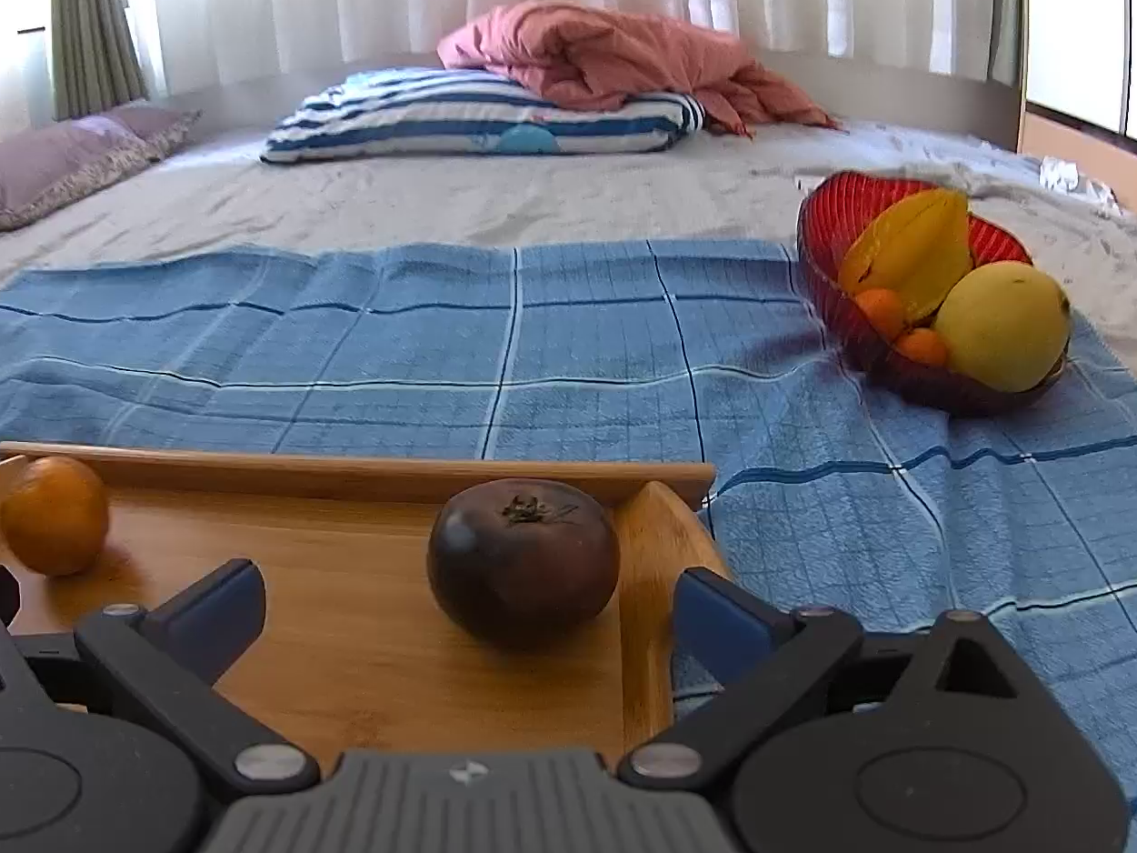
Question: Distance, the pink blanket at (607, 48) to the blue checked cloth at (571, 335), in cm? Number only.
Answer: 69.9

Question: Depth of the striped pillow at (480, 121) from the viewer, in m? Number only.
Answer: 0.956

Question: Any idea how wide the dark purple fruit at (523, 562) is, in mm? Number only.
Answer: 62

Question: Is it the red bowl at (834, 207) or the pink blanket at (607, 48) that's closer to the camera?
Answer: red bowl

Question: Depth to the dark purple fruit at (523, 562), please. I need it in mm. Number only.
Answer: 206

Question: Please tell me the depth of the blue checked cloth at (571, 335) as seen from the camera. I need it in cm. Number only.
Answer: 42.6

